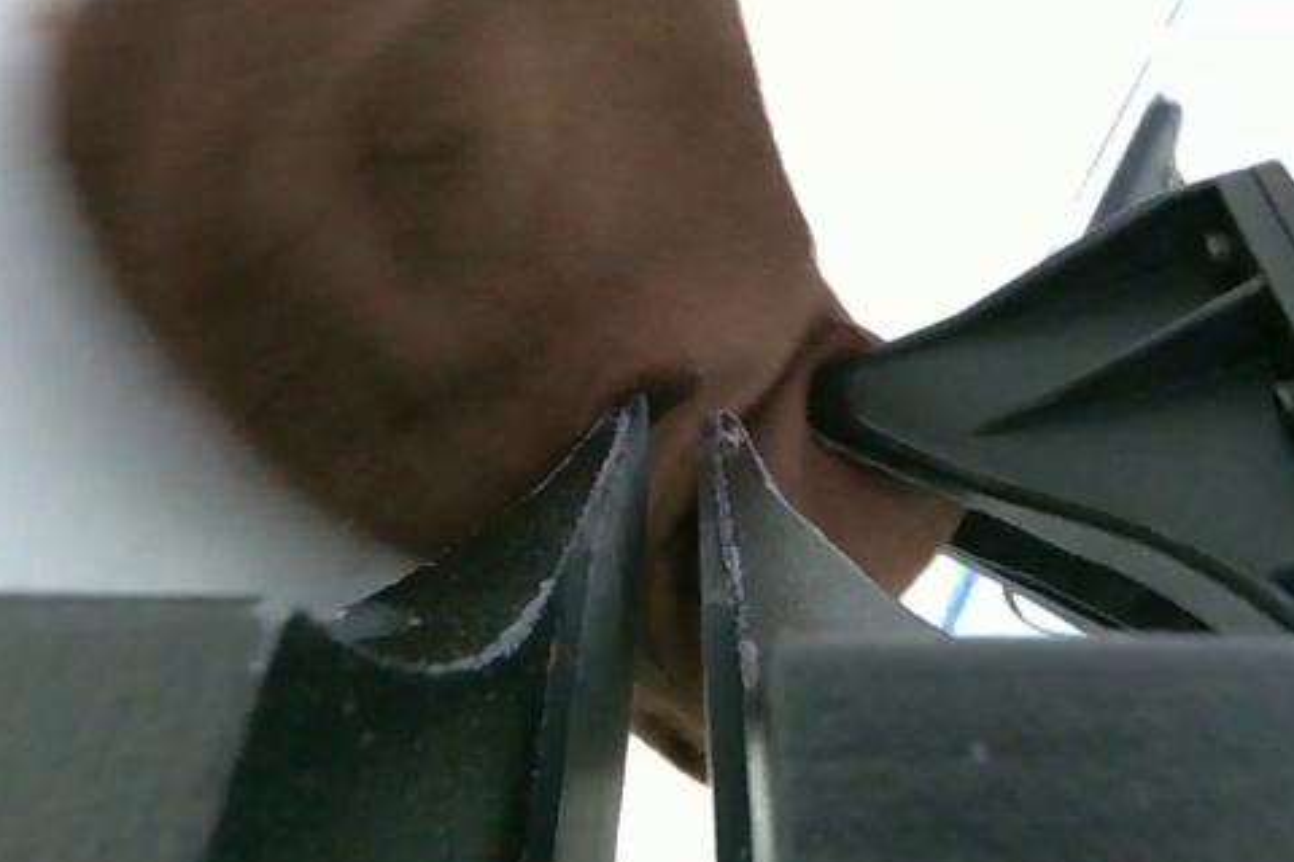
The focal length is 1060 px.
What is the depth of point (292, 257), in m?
0.098
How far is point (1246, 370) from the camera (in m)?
0.153
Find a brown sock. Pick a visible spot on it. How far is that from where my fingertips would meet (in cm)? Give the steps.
Where the fingertips would meet: pixel (673, 431), depth ≈ 14.9 cm
Brown sock: pixel (416, 138), depth ≈ 10.4 cm
Ahead = object depth − fingertip depth = 10.4 − 14.9 = -4.5 cm
Right of the fingertips ≈ -2.4 cm
Down from the fingertips ≈ -3.4 cm
Straight-line distance = √(ahead² + right² + down²) = √((-4.5)² + (-2.4)² + (-3.4)²) = 6.1 cm
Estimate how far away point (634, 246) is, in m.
0.138
